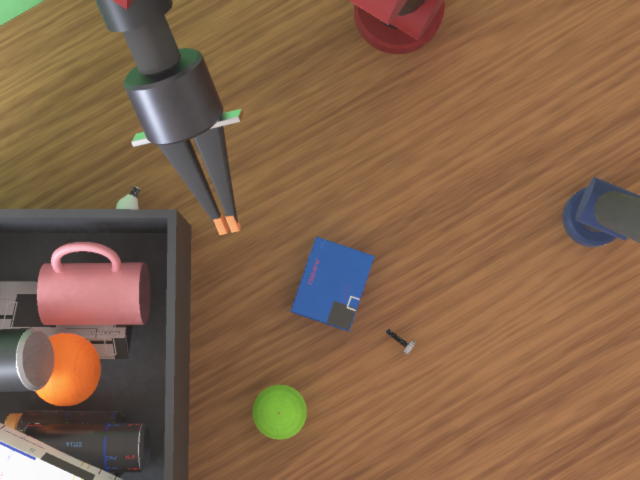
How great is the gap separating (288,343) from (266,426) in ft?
0.36

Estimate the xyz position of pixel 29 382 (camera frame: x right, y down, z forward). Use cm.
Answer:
(-30.0, 14.7, 135.1)

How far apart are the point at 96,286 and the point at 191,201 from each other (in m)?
0.19

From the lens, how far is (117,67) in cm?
157.9

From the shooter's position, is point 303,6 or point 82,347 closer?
point 82,347

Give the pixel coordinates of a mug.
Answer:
[93, 290]

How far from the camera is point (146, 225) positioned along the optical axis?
4.822ft

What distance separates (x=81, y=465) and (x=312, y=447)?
28.9cm

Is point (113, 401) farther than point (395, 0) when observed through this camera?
Yes

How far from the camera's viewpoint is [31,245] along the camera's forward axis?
1555mm

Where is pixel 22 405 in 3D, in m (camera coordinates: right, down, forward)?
(-0.349, 0.194, 1.538)

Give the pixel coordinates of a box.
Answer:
(332,284)

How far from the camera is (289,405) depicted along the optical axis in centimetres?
148.7

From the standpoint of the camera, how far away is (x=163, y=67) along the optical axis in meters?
1.19

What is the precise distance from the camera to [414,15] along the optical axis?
1458 millimetres

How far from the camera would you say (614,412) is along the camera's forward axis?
1.54 m

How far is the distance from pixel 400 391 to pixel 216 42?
473 mm

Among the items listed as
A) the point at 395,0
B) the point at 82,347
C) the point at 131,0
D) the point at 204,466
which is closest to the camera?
the point at 395,0

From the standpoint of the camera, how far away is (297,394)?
150.3 centimetres
